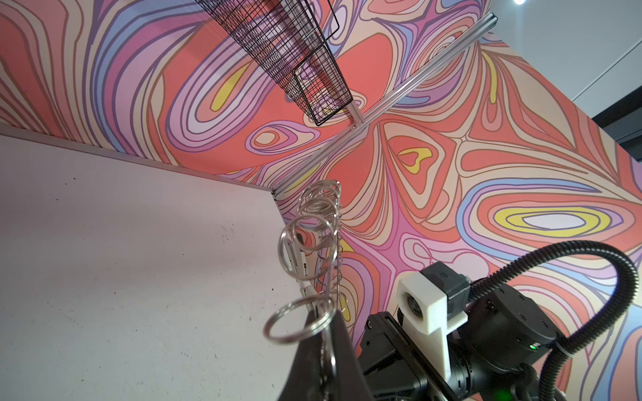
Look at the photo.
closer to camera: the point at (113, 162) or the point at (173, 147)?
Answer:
point at (113, 162)
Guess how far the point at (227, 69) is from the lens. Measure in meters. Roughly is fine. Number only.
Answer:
0.48
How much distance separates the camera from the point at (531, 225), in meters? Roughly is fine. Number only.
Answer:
0.62
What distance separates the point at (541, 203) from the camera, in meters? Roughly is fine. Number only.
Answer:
0.62
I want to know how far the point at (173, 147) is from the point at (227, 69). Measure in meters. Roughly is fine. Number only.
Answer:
0.24
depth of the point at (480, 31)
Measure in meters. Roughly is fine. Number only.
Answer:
0.73
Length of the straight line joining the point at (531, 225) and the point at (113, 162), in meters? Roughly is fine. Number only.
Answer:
1.03
